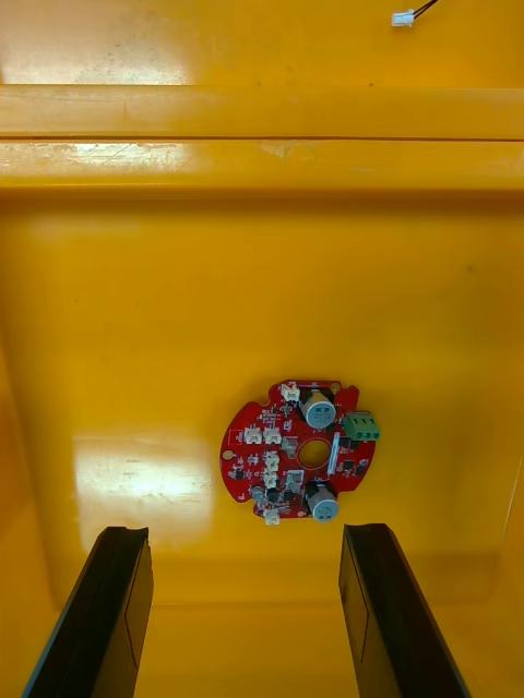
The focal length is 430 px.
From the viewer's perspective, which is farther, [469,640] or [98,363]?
[469,640]

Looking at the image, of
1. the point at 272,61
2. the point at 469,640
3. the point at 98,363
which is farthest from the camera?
the point at 469,640

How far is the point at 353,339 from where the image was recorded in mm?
231

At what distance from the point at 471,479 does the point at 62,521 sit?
25.7 centimetres

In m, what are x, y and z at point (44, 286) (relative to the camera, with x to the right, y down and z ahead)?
(-0.106, -0.027, 0.219)

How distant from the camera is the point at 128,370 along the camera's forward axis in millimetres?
235

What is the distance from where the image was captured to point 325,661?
27.0 cm

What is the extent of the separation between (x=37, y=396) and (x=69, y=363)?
2.9cm

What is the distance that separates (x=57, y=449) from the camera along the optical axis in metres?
0.252

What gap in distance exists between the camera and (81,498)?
0.263m

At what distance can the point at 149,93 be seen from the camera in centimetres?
13.7

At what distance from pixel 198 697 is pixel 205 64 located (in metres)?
0.344

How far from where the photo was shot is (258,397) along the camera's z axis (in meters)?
0.242

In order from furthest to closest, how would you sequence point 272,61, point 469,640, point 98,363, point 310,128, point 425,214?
point 469,640 → point 98,363 → point 425,214 → point 272,61 → point 310,128

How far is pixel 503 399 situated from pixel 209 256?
0.186 metres

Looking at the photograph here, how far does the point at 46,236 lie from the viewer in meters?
0.211

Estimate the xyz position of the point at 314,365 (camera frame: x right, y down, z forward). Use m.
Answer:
(0.035, 0.015, 0.236)

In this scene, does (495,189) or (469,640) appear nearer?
(495,189)

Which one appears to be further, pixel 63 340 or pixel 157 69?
pixel 63 340

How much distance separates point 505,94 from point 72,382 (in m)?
0.232

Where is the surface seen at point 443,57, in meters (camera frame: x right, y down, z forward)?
(0.086, -0.126, 0.190)

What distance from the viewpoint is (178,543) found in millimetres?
275

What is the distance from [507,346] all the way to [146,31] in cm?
23.8
